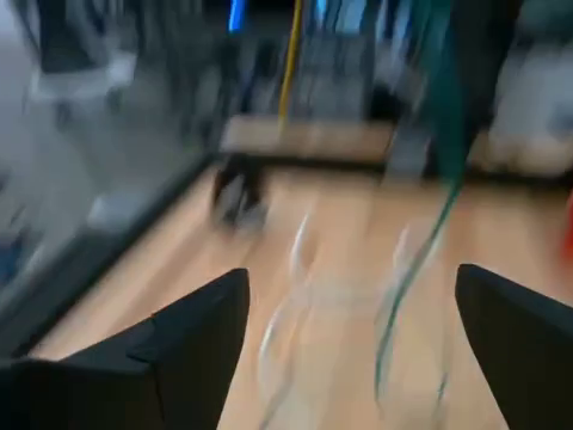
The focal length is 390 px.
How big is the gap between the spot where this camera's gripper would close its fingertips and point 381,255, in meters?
0.341

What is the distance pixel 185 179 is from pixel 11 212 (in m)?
1.931

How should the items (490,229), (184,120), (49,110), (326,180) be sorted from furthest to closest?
(49,110) > (184,120) > (326,180) > (490,229)

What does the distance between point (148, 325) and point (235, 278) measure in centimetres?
2.9

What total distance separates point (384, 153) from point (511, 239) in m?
0.241

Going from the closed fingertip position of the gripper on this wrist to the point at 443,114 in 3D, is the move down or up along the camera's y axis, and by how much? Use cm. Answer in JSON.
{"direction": "up", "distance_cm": 14.5}

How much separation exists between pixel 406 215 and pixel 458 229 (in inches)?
2.69

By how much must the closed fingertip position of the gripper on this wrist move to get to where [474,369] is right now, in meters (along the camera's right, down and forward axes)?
(0.136, 0.108, 0.198)

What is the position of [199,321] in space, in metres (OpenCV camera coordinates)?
(-0.016, 0.020, 0.075)

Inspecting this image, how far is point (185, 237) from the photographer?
1.636 feet

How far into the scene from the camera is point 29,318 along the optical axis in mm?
383

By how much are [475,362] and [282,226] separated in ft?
0.897

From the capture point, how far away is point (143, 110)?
10.864 feet

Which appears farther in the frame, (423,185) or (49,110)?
(49,110)

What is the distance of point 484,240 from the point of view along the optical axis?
1.447ft

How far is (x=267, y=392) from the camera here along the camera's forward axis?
0.311 m

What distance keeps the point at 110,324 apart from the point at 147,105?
10.947ft

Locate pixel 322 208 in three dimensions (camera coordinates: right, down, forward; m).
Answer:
(0.051, -0.009, 0.527)

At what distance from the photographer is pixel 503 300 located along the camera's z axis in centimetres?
8.0

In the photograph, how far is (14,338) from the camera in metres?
0.362

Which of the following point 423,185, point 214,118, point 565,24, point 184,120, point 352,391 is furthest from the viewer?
point 214,118

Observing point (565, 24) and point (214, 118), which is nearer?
point (565, 24)

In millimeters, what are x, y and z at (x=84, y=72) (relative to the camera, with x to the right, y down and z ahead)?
(-798, -566, 1603)

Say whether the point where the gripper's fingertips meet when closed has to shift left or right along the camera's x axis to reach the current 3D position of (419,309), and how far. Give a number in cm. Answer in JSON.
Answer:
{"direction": "right", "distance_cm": 11.0}

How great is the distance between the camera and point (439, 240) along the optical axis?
0.449 m

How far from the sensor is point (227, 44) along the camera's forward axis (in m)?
2.215

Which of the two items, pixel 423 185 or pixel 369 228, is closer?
pixel 369 228
